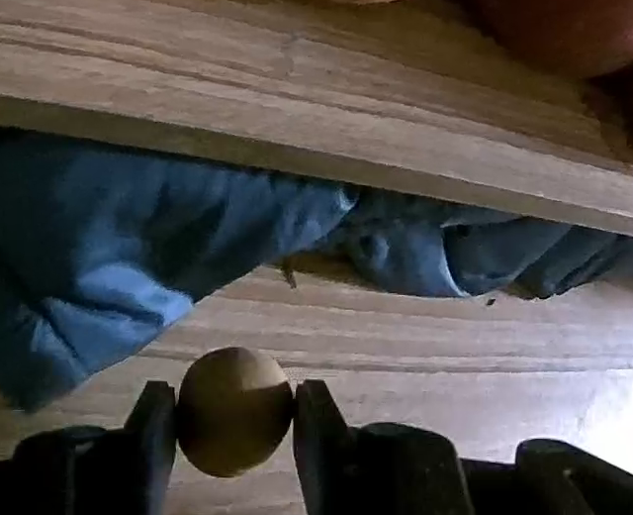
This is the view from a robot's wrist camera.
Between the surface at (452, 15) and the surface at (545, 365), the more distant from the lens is the surface at (545, 365).
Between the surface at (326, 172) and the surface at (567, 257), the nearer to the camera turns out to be the surface at (326, 172).
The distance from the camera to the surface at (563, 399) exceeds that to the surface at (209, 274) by 80 mm.
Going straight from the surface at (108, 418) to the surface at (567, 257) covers 161 mm.
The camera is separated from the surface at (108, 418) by 171 mm.
